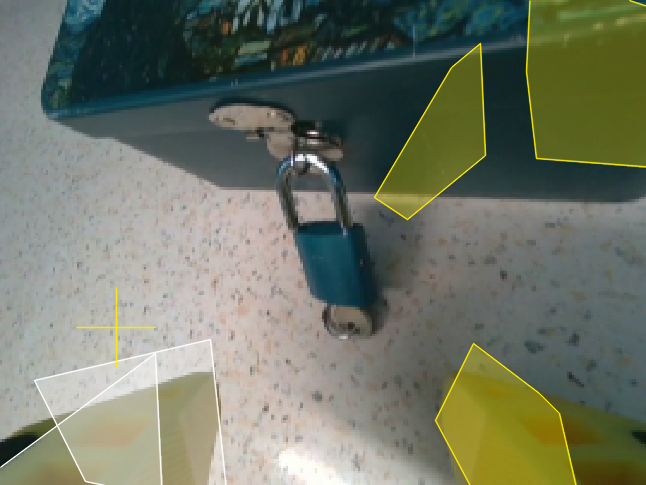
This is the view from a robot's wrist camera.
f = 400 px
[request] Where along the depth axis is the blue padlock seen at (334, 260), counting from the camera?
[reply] 0.113 meters
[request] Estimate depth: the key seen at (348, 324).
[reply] 0.132 meters
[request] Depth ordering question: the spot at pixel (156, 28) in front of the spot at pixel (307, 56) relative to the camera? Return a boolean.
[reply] false
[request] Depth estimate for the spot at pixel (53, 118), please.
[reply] 0.119 meters
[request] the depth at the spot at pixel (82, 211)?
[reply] 0.243 meters
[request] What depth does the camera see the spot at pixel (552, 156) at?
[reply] 0.085 meters
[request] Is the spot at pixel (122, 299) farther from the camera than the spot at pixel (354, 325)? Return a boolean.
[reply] true
